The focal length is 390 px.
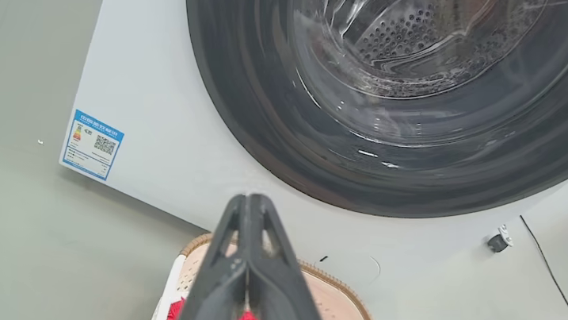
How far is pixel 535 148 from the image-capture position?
0.477m

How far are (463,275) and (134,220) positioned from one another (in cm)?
102.6

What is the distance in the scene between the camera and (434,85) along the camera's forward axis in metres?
0.493

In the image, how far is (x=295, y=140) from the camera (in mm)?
469

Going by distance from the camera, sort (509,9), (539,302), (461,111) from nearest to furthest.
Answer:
(509,9), (461,111), (539,302)

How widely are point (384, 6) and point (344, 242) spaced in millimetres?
343

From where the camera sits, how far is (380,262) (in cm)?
63.7

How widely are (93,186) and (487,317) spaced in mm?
1125

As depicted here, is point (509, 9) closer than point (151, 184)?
Yes

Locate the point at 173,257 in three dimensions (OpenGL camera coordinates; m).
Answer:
(-0.177, -0.158, -0.598)

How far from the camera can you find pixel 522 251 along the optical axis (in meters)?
1.602

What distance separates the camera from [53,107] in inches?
25.83

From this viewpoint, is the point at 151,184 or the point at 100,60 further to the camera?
the point at 151,184

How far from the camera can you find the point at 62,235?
20.16 inches

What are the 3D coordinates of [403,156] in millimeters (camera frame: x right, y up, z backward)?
(151, 4, -502)

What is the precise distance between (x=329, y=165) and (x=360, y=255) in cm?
21.4

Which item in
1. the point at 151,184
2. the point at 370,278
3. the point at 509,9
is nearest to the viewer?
the point at 509,9

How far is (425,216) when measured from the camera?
52.9cm

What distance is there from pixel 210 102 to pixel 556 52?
385mm

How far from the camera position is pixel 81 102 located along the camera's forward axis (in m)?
0.495

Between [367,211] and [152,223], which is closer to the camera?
[367,211]

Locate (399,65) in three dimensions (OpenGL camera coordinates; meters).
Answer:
(0.138, 0.111, -0.483)

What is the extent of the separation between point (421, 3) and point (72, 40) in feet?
2.340
